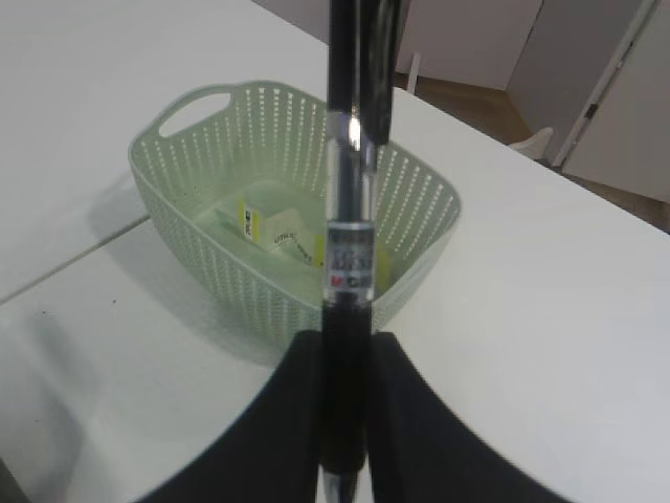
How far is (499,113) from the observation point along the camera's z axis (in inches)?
71.27

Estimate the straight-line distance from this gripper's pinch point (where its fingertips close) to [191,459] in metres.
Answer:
0.226

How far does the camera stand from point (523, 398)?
0.354 meters

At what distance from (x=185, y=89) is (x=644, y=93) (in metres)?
1.273

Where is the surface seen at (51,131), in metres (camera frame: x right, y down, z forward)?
(-0.260, -0.095, 0.477)

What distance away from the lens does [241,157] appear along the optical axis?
43.6 centimetres

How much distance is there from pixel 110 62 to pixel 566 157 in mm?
1375

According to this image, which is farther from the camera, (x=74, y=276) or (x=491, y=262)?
(x=491, y=262)

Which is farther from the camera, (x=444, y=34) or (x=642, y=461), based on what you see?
(x=444, y=34)

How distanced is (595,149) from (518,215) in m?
1.209

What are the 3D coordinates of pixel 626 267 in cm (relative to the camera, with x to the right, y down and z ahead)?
(25.0, 2.8, 44.6)

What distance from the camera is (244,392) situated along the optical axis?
13.16 inches

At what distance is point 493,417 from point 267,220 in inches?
8.20

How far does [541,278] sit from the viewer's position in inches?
16.83

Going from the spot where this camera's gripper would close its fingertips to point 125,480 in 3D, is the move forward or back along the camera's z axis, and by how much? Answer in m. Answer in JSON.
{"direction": "forward", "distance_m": 0.172}

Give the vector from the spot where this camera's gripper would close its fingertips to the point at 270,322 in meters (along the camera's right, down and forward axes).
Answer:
(-0.041, 0.021, 0.191)

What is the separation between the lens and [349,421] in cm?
11.0

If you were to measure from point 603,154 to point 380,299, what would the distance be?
57.90 inches

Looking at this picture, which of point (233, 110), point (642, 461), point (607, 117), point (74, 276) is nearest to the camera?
point (642, 461)

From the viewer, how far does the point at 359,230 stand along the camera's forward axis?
0.107 metres

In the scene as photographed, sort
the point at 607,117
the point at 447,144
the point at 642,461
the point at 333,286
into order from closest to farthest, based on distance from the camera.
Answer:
1. the point at 333,286
2. the point at 642,461
3. the point at 447,144
4. the point at 607,117

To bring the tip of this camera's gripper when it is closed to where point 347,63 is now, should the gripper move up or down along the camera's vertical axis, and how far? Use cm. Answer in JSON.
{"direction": "up", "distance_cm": 6.5}

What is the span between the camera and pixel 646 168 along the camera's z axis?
1.512 metres

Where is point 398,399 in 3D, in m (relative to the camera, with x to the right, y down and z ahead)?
(0.011, 0.028, 0.088)

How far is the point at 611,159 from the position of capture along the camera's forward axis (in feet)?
4.981

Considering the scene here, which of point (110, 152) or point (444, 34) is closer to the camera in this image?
point (110, 152)

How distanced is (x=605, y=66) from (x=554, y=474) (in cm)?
130.9
